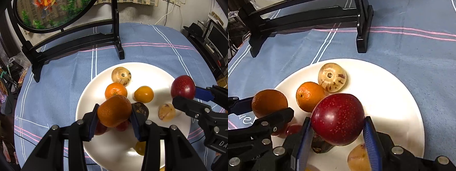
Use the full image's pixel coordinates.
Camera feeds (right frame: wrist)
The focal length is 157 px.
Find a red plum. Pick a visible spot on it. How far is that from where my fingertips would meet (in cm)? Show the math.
Where the fingertips would meet: at (340, 124), depth ≈ 12.9 cm
Red plum: at (338, 122), depth ≈ 9.9 cm
Ahead = object depth − fingertip depth = 9.9 − 12.9 = -3.0 cm
Right of the fingertips ≈ -0.1 cm
Down from the fingertips ≈ -1.0 cm
Total distance = √(ahead² + right² + down²) = √((-3.0)² + (-0.1)² + (-1.0)²) = 3.2 cm
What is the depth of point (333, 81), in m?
0.23
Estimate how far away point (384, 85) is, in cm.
21.4
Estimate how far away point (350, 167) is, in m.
0.16
